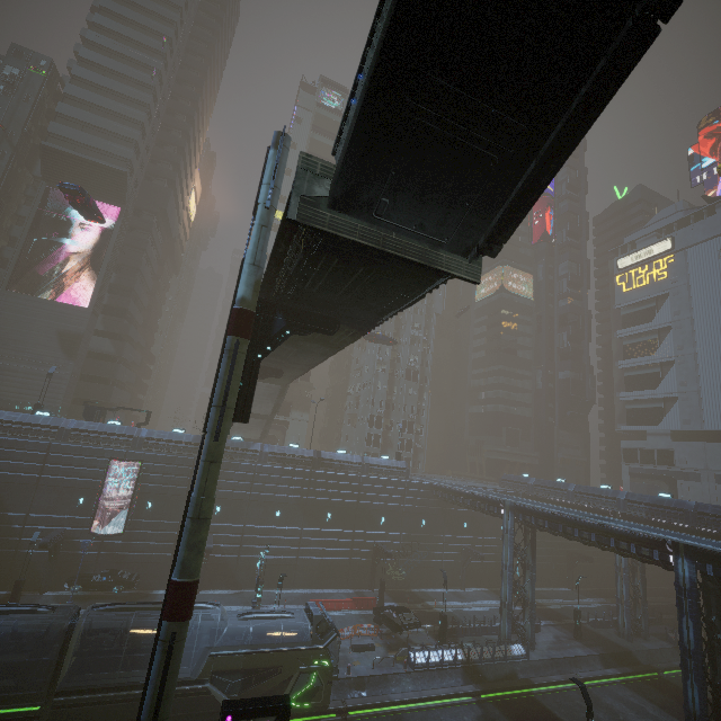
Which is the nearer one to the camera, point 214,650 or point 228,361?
point 228,361

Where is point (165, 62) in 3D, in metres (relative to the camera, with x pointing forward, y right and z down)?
(51.75, -28.06, -42.77)

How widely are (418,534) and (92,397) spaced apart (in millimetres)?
44014

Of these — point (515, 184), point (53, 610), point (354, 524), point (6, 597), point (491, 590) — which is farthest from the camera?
point (491, 590)

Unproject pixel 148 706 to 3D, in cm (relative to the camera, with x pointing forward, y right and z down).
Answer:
(1028, -606, 988)

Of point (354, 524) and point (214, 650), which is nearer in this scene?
point (214, 650)

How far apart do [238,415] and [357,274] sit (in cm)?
679

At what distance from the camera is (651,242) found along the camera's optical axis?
66.1m

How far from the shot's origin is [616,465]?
77.5 meters

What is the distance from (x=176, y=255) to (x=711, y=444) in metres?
93.5

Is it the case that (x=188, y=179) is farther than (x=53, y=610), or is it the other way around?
(x=188, y=179)

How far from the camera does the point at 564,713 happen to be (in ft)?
82.4

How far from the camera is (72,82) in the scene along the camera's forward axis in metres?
45.9

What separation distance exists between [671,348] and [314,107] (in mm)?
76386

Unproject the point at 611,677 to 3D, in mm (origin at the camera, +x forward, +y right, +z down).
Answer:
(29938, 20816, 26336)

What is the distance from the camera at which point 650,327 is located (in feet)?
208

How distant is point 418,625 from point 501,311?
6180 cm

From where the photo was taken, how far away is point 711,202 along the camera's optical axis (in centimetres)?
5822

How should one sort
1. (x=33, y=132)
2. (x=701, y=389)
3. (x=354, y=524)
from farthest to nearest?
(x=701, y=389)
(x=33, y=132)
(x=354, y=524)

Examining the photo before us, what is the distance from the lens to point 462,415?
7781 cm

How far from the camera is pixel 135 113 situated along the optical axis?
4791 cm

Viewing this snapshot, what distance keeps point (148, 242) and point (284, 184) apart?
27.5 meters

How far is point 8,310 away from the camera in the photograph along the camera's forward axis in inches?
1638
